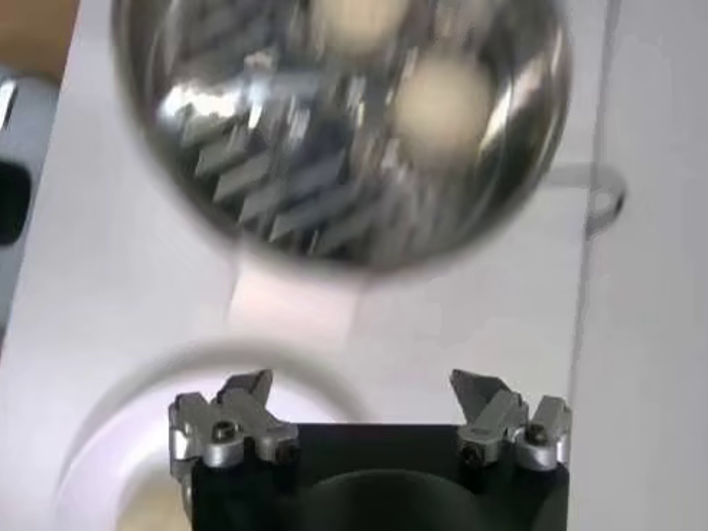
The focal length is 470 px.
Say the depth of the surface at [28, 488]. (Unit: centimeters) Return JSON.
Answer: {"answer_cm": 43.0}
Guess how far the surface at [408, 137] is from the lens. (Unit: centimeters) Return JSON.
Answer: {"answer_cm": 35.9}
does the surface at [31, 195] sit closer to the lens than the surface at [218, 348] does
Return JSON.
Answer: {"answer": false}
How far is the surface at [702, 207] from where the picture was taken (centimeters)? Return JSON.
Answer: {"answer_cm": 59.2}
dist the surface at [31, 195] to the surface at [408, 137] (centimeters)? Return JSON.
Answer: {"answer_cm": 88.3}
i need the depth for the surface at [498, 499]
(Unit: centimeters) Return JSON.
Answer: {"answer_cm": 13.0}
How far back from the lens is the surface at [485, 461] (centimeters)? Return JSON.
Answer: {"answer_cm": 14.5}
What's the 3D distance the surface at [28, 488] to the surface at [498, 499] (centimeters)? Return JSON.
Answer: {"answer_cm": 48.0}
